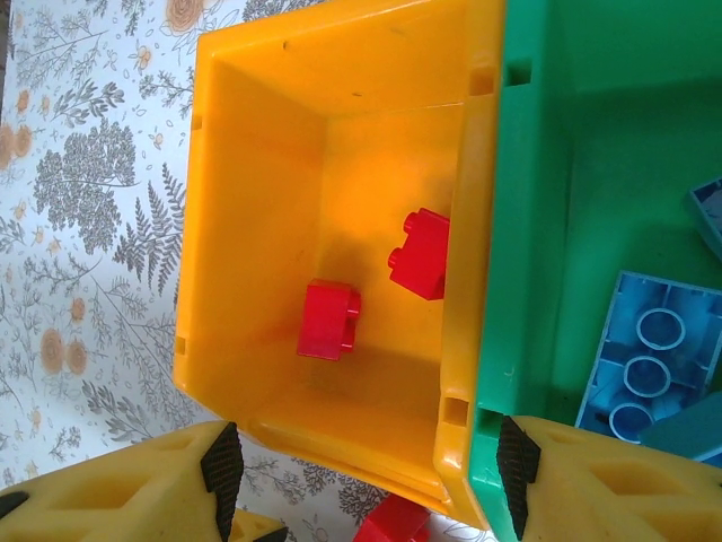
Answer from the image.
**Tell me the sideways distance I'd have to cover to line up with the small blue lego at pixel (660,344).**
Right by 94mm.

**What's the forward offset of the red lego at pixel (417,264) from the fingertips along the tool axis?**
Approximately 90mm.

**In which direction and by how much should the end effector translate sideways to align with the red lego at pixel (417,264)?**
Right by 21mm.

